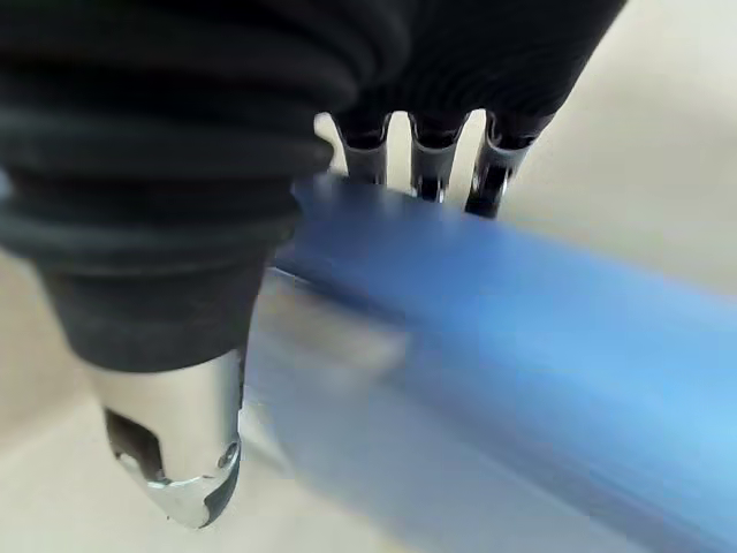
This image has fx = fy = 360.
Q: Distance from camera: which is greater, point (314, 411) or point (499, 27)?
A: Point (314, 411)
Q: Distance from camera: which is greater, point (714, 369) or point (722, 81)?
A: Point (722, 81)
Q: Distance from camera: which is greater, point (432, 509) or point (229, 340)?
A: Point (432, 509)
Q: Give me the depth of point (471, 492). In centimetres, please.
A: 15.2 centimeters
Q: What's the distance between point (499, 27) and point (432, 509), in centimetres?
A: 17.2 centimeters
